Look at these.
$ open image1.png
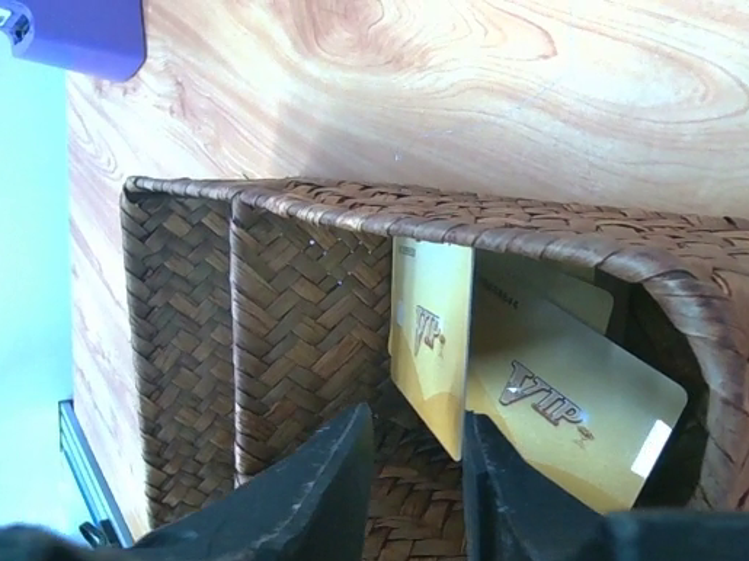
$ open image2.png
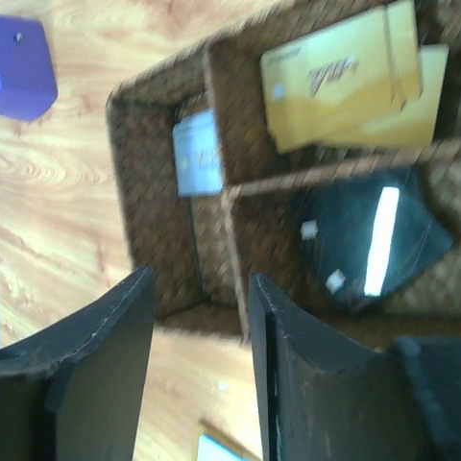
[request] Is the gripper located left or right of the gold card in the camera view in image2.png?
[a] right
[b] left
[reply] [b] left
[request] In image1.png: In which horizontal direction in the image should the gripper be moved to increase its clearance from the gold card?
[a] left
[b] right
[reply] [a] left
